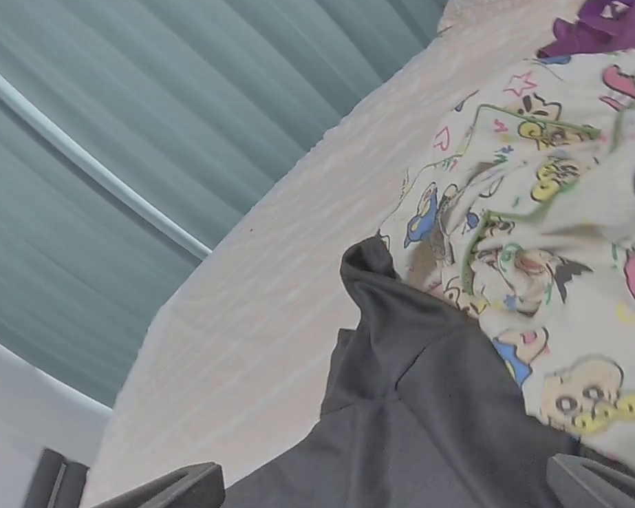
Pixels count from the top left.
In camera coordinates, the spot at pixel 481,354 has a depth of 8 inches.
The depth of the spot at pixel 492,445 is 6 inches.
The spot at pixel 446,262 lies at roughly 10 inches from the camera.
